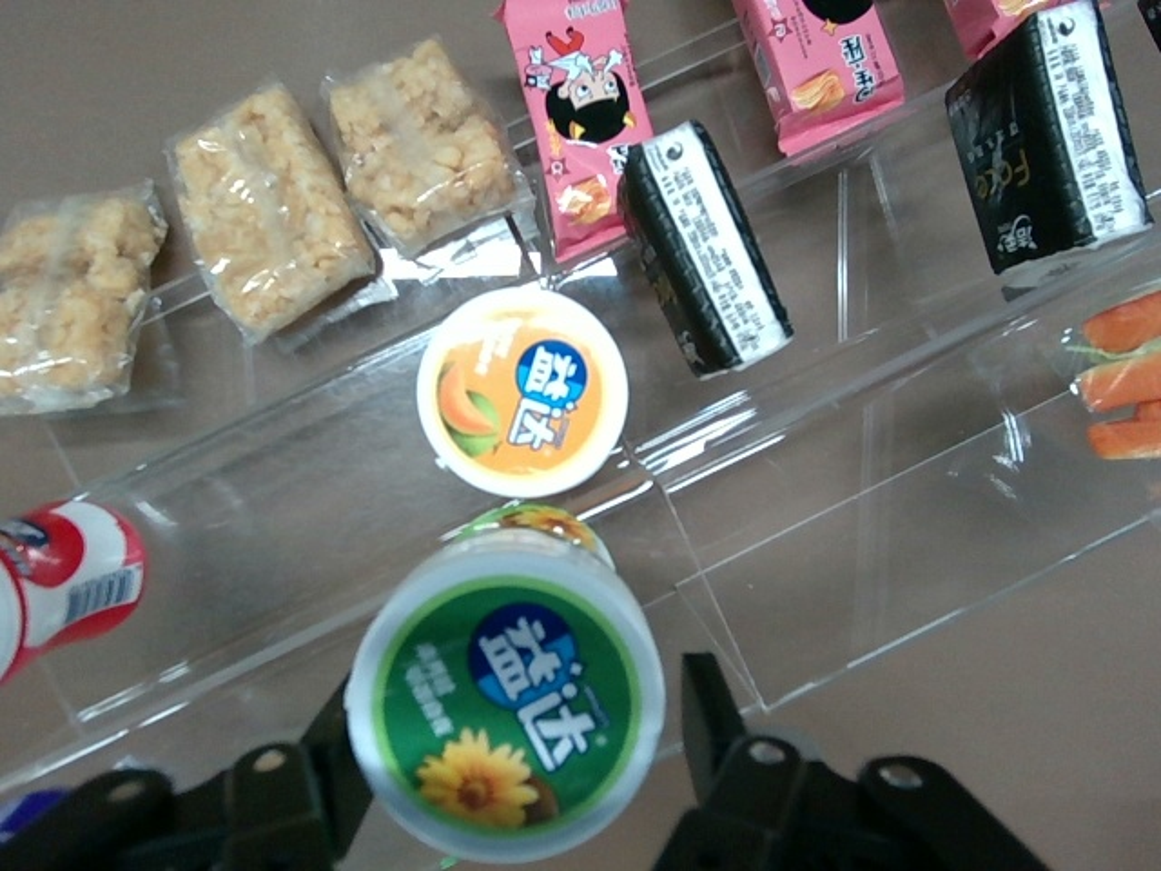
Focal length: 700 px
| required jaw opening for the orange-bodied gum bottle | 5.4 cm |
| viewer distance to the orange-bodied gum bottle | 17.9 cm |
